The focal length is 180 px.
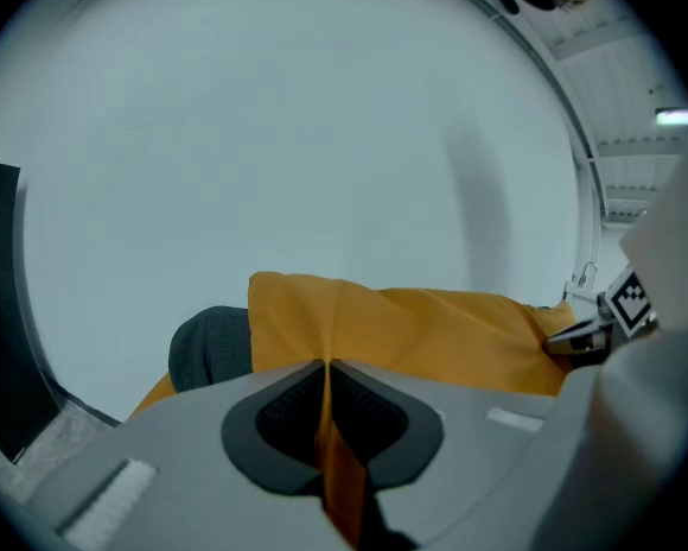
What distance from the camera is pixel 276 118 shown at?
24.7 centimetres

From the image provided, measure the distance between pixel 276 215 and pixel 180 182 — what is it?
0.189m

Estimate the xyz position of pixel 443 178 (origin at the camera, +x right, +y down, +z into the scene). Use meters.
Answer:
(0.226, -0.218, 0.353)

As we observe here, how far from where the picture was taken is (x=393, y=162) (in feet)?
1.040

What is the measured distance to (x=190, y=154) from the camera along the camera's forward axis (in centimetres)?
21.6

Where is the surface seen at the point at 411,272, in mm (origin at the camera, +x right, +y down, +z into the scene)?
(139, -6, 361)

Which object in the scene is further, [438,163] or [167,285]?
[438,163]

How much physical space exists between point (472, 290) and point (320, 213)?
42.8 cm

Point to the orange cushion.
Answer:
(428, 331)

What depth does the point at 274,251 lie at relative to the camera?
28.4 cm

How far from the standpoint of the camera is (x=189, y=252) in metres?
0.243

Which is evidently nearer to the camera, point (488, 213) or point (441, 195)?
point (441, 195)

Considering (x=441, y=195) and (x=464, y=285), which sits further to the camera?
(x=464, y=285)

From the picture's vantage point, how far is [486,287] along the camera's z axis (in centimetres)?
44.3

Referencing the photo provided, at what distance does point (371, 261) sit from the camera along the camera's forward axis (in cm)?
33.4

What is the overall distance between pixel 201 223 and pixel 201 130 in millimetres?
181

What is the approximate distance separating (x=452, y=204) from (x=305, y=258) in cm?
35.1

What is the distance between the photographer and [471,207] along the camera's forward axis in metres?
0.387
